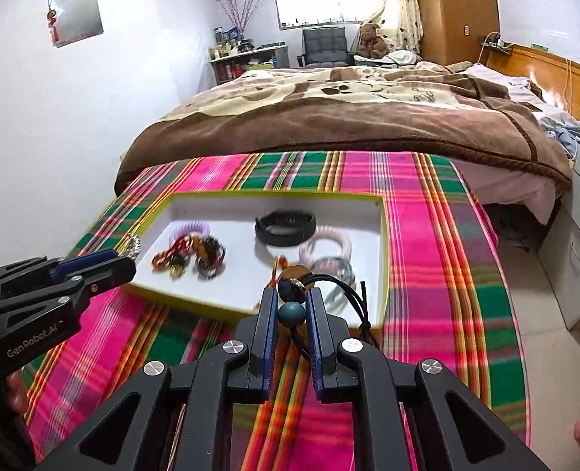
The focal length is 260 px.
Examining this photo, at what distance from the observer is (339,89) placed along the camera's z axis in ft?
3.074

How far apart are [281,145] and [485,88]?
1.086 meters

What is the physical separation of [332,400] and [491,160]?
78.4 cm

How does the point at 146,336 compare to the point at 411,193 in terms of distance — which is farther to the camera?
the point at 411,193

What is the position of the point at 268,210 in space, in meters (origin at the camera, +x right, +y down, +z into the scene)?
(-0.025, -0.029, 0.306)

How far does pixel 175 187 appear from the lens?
1.369 feet

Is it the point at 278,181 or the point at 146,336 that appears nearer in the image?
the point at 146,336

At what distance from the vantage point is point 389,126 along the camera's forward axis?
0.643 meters

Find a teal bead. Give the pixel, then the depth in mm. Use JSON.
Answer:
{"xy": [291, 313], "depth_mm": 109}

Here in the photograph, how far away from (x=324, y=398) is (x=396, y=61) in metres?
2.707

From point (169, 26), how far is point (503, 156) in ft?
8.250

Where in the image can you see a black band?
(286,227)

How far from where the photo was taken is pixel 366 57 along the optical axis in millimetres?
2048

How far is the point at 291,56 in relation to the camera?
7.890ft

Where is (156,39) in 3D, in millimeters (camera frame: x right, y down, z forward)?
(-1085, -1582, 1431)

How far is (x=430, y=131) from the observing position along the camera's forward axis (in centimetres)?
60.7

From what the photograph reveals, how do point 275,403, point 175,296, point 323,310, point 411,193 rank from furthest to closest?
point 411,193 → point 175,296 → point 275,403 → point 323,310

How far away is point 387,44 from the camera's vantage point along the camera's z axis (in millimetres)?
1993

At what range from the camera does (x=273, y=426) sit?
14.3cm
